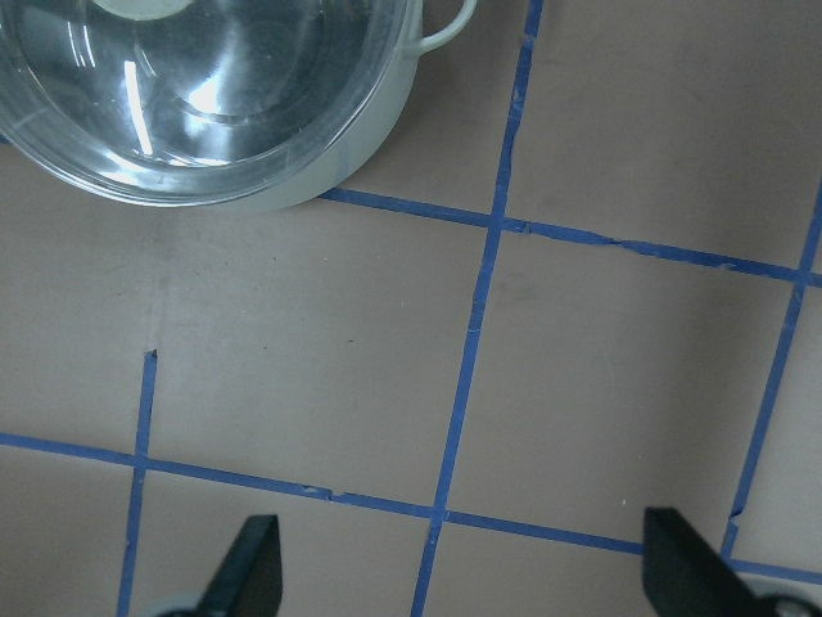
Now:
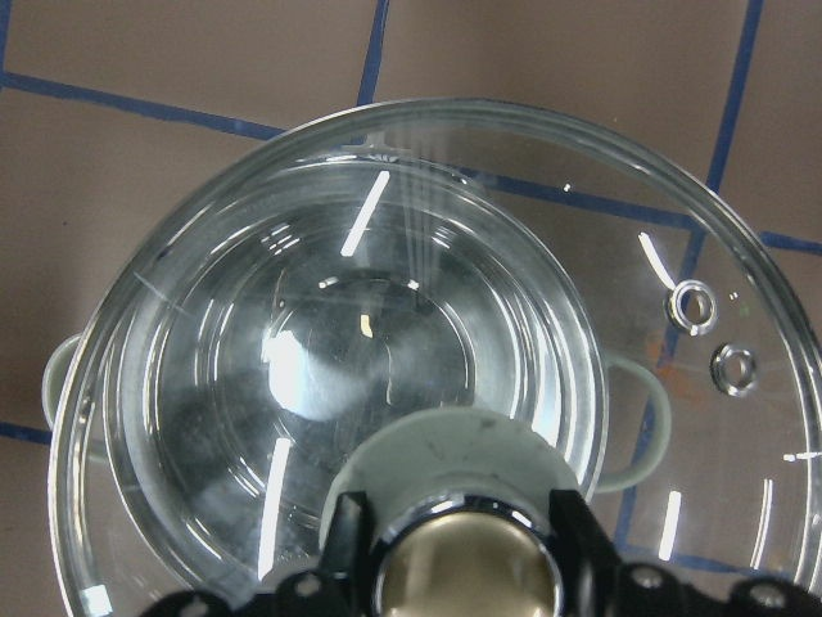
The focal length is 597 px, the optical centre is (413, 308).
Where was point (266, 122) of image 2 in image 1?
out of view
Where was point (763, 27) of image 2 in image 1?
out of view
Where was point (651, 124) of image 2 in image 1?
out of view
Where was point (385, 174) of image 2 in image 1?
out of view
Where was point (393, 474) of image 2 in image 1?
out of view
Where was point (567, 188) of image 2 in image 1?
out of view
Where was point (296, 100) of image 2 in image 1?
out of view
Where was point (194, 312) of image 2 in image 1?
out of view
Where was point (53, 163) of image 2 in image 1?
out of view
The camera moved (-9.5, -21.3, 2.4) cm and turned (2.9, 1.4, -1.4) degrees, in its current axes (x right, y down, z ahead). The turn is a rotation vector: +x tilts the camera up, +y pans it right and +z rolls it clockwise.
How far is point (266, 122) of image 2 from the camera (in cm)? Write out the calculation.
Match in image 1: out of view, so can't triangulate
Depth by eye ≈ 39.3 cm
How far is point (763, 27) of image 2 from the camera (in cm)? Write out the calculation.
Match in image 1: out of view, so can't triangulate
Depth by eye ≈ 38.7 cm
